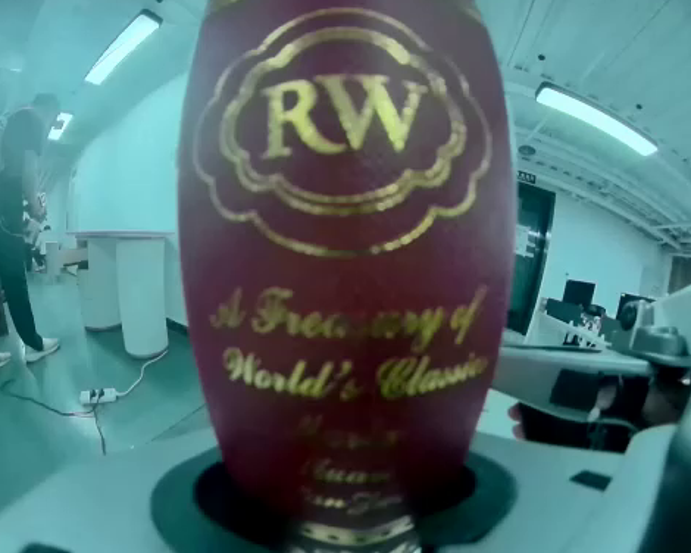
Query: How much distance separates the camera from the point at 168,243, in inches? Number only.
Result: 53.0
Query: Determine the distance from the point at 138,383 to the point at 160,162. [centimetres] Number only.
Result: 153.9
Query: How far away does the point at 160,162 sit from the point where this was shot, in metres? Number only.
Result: 1.318
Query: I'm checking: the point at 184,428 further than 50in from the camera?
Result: No
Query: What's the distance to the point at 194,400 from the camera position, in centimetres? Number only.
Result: 84.7
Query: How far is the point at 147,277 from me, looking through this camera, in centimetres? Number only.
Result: 106.4
